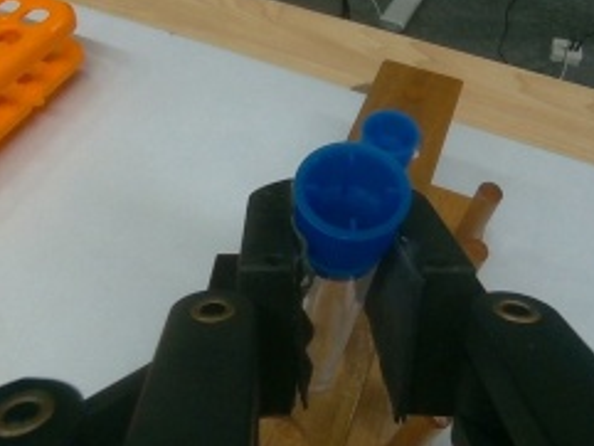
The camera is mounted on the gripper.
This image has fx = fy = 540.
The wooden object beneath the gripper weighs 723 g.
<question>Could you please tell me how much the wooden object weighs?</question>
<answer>723 g</answer>
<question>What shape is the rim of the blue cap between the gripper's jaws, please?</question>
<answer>Round</answer>
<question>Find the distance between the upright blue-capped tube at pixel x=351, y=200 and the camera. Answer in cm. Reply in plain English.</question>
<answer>The depth is 8.9 centimeters.</answer>
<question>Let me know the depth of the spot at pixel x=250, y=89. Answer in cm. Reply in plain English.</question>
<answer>About 33.9 centimeters.</answer>
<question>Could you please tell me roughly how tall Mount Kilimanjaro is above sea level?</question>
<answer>Mount Kilimanjaro is about 5,895 metres above sea level.</answer>
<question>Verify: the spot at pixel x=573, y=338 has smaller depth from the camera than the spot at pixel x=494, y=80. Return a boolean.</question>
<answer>True</answer>
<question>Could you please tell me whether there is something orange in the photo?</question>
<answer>Yes, there is.</answer>
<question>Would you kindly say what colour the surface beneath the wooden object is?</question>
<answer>White</answer>
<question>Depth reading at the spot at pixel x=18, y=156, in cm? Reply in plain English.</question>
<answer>That's 30.3 centimeters.</answer>
